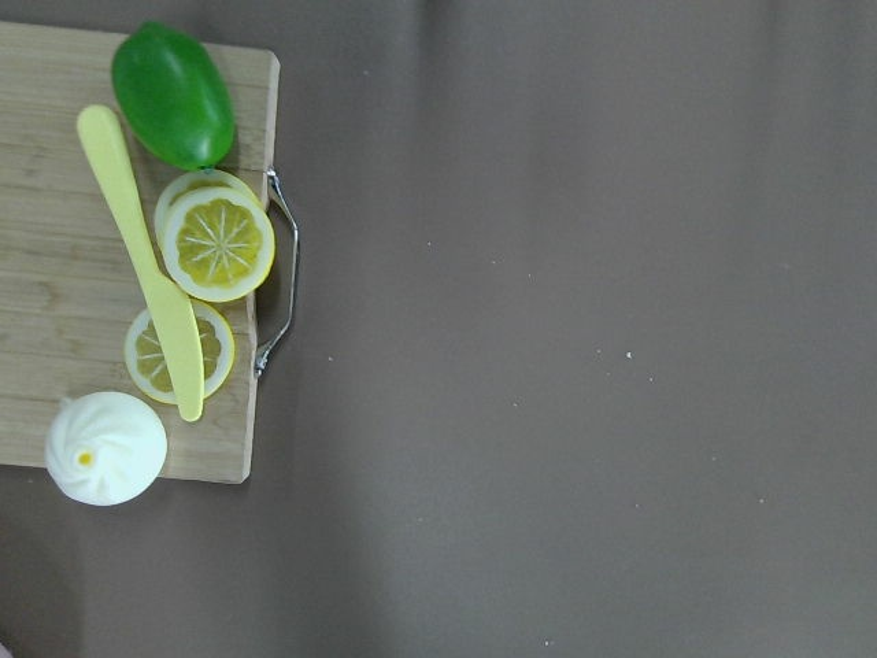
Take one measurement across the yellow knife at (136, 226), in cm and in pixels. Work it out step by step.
Physical size ≈ 16.9 cm
Edge pixels: (93, 106), (202, 404)
Apparent size = √((202 - 93)² + (404 - 106)²) = 317 px
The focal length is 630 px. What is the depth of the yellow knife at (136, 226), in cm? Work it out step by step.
Distance from the camera = focal length × physical size / apparent size = 630 × 16.9 / 317 = 33.6 cm
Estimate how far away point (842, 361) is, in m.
0.39
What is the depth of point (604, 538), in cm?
38.8
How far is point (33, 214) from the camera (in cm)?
34.3
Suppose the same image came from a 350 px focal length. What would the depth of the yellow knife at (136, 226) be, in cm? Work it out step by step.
Distance from the camera = focal length × physical size / apparent size = 350 × 16.9 / 317 = 18.7 cm
